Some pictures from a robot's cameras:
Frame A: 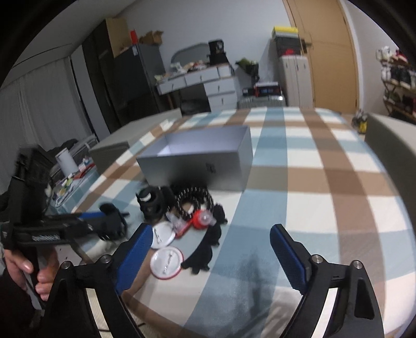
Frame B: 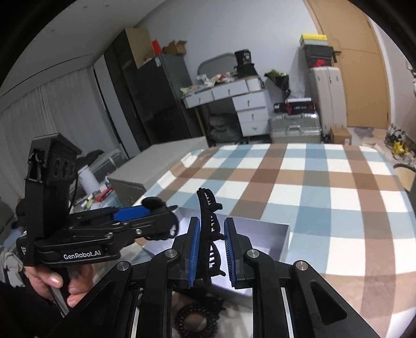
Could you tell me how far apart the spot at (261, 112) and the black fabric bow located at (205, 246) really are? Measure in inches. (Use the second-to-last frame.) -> 20.8 inches
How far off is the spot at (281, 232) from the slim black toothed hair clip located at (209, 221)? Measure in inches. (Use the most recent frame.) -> Roughly 4.2 inches in a straight line.
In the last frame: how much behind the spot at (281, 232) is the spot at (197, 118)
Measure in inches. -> That's about 74.6 inches.
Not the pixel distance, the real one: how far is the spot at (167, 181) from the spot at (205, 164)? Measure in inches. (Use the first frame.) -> My estimate is 3.5 inches.
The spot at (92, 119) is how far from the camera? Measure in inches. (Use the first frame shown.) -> 91.6 inches, roughly.
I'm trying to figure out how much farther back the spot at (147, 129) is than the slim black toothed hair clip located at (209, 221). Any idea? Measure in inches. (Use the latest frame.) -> My estimate is 89.9 inches.
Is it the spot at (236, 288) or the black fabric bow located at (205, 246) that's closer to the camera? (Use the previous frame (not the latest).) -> It looks like the spot at (236, 288) is nearer.
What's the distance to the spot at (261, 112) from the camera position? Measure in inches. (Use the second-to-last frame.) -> Approximately 21.0 inches.
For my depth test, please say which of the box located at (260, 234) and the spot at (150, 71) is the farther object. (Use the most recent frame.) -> The more distant is the spot at (150, 71).
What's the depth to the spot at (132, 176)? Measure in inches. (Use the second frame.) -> 21.4 inches or so.
